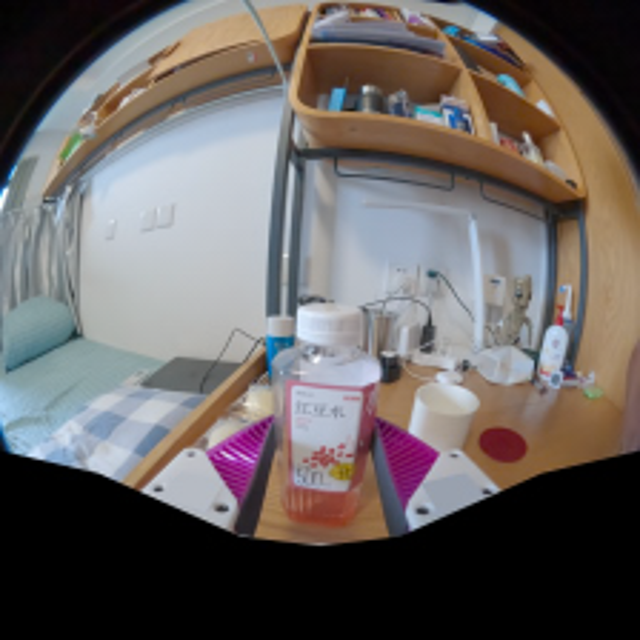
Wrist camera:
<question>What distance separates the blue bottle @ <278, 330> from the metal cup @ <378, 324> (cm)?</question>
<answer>22.6 cm</answer>
